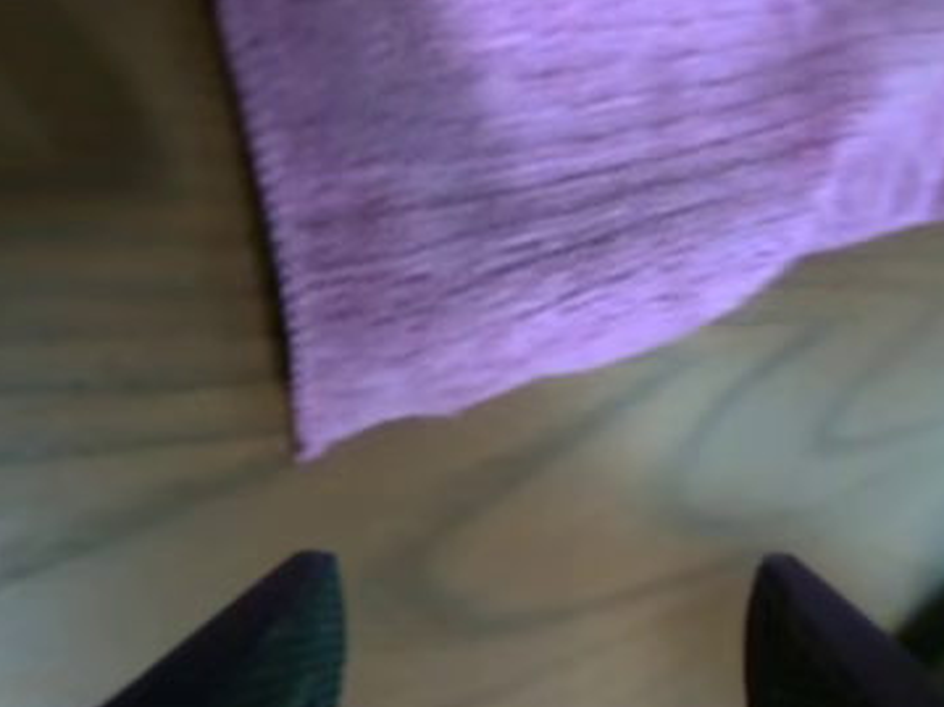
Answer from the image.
offset to the purple cloth at x=611, y=35, gripper frame: right: 1.6 cm, up: 4.2 cm and forward: 11.9 cm
